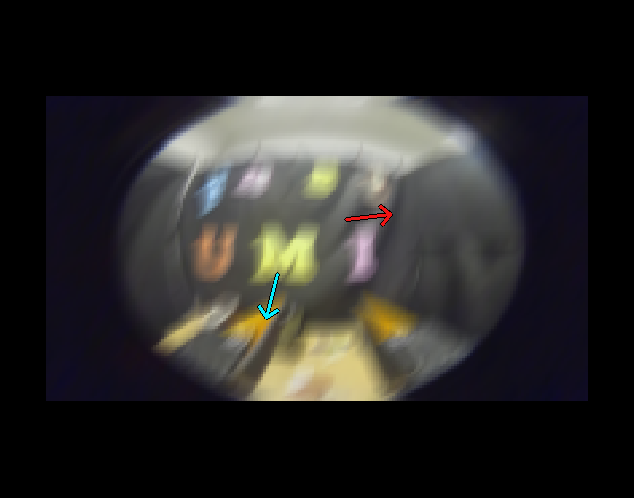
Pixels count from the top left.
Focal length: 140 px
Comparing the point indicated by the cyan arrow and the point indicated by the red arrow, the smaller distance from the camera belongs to the point indicated by the cyan arrow.
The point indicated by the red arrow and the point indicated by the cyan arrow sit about 94.6 cm from each other.
